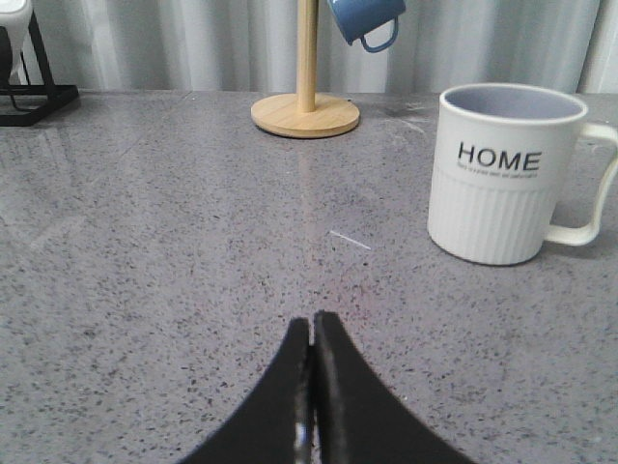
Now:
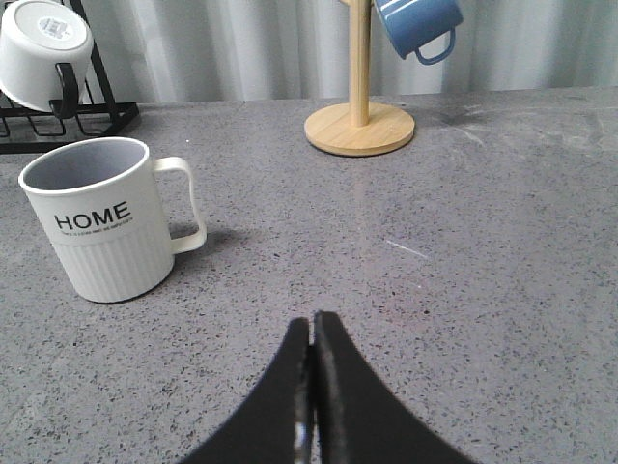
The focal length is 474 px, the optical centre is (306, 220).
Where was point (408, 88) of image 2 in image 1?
[355, 87]
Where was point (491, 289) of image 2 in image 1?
[428, 245]
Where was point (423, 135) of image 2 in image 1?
[367, 124]
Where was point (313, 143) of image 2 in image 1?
[259, 125]
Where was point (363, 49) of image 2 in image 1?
[310, 34]
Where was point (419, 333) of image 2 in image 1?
[357, 280]
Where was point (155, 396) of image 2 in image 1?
[74, 337]
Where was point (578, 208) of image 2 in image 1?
hidden
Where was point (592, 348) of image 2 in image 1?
[522, 292]
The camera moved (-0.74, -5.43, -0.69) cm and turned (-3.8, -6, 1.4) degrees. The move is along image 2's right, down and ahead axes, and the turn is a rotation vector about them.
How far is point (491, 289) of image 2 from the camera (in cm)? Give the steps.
In image 1: (428, 245)
Lens distortion: small
With the camera's turn undone = (428, 245) rotated by (3.8, 6, -1.4) degrees = (483, 210)
Shift in y = 210 - 289 = -79 px
Pixels from centre = 210 - 220 = -10 px
Depth = (focal length · move down - pixels from centre · move ahead) / shift = (474 · (-5.43) - (-10) · (-0.69)) / (-79) = (-2573.82 - 6.9) / (-79) = -2580.72 / (-79) = 32.7 cm
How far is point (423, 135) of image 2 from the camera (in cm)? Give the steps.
In image 1: (367, 124)
Lens distortion: small
With the camera's turn undone = (367, 124) rotated by (3.8, 6, -1.4) degrees = (417, 86)
Shift in y = 86 - 135 = -49 px
Pixels from centre = 86 - 220 = -134 px
Depth = (focal length · move down - pixels from centre · move ahead) / shift = (474 · (-5.43) - (-134) · (-0.69)) / (-49) = (-2573.82 - 92.46) / (-49) = -2666.28 / (-49) = 54.4 cm
